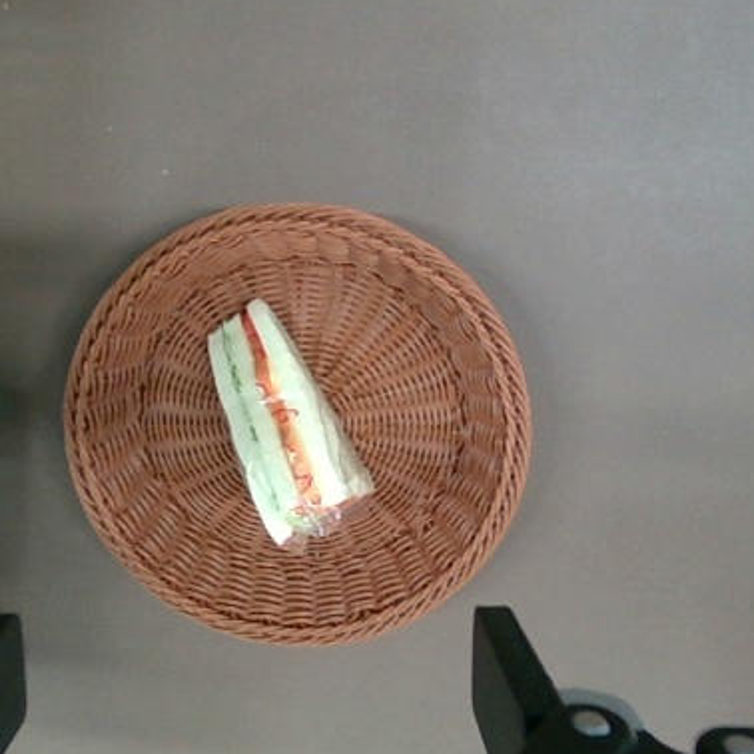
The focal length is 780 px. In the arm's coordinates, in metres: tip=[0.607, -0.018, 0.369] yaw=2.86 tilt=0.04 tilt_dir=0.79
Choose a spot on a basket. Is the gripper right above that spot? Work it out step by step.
Basket: pixel (411, 385)
Spot straight below the gripper: (345, 327)
Offset right in the picture: about 0.044 m
Offset up in the picture: about -0.040 m
Picture right, in the arm's axes = (cos(yaw), sin(yaw)) = (cos(2.86), sin(2.86)) = (-0.961, 0.278)
Picture up, in the arm's axes = (-sin(yaw), cos(yaw)) = (-0.278, -0.961)
Move = offset right * picture right + offset up * picture up = 0.044 * (-0.961, 0.278) + (-0.040) * (-0.278, -0.961) = (-0.031, 0.051) m
Goal = tip + move = (0.607, -0.018) + (-0.031, 0.051) = (0.576, 0.033) m
Length of the move = sqrt((-0.031)^2 + 0.051^2) = 0.060 m
Lined up (within 0.02 m)? 0.060 >= 0.02, so no
